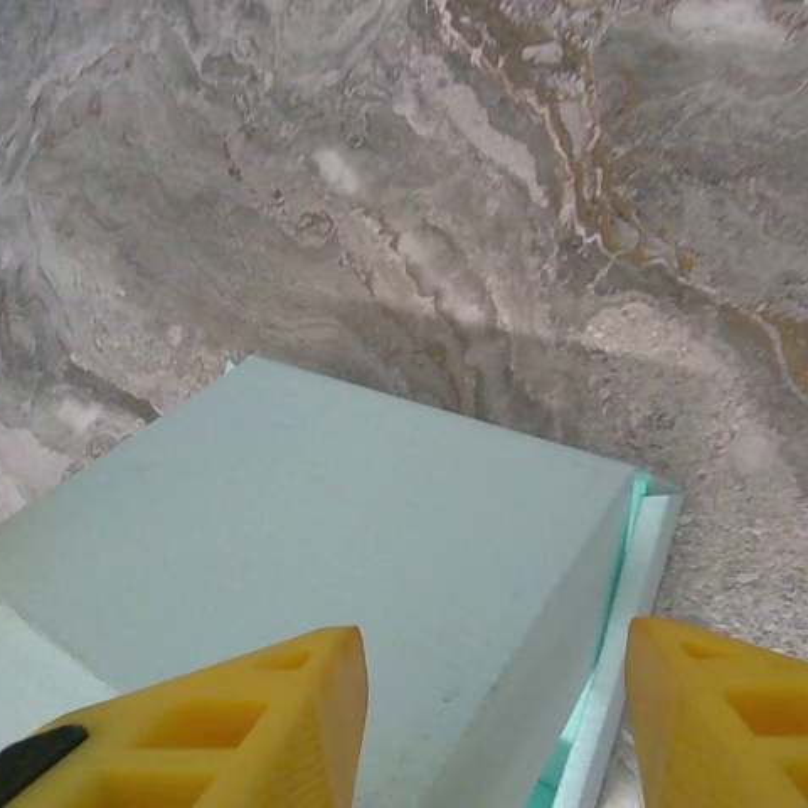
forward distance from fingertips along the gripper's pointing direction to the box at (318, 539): 0.061 meters.
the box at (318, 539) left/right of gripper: Left.
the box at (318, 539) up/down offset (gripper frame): Down 0.025 meters.
